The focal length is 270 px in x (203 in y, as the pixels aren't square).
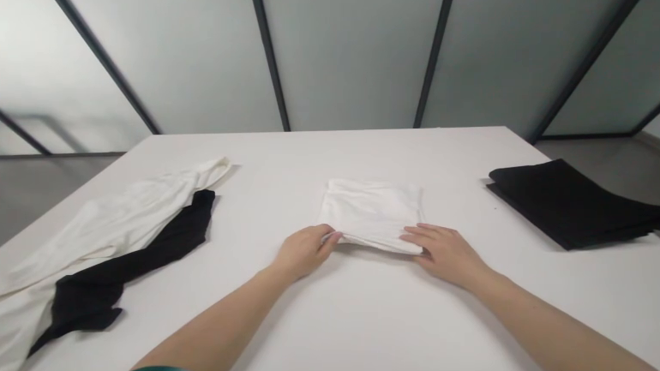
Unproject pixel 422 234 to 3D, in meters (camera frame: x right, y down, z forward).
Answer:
(0.152, 0.108, 0.421)

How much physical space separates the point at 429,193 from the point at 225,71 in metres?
1.736

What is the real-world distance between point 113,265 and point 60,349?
15.2 centimetres

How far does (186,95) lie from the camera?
1896 mm

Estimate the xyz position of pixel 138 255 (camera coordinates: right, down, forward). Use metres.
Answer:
(-0.335, 0.167, 0.467)

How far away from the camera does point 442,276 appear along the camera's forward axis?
0.377 meters

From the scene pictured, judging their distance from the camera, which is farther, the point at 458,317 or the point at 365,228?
the point at 365,228

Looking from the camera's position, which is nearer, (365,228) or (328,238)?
(328,238)

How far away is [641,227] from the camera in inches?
16.72

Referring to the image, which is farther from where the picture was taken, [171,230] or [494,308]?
[171,230]

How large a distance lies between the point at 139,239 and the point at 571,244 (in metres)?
0.780

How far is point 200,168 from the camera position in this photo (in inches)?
27.47

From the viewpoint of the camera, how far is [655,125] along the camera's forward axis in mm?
2434

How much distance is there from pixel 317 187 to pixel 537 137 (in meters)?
2.660

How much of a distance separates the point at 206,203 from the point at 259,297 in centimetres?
33.2

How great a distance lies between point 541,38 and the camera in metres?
1.647

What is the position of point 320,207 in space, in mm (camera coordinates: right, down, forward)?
(-19, 65, 569)

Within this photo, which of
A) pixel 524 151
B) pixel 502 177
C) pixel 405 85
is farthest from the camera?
pixel 405 85

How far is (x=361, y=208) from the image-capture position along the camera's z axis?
1.753 ft

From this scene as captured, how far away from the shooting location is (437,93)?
1924mm

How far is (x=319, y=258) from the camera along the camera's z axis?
15.66 inches

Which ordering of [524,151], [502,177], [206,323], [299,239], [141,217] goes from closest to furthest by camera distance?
[206,323] < [299,239] < [141,217] < [502,177] < [524,151]

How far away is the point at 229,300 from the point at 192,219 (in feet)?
0.922
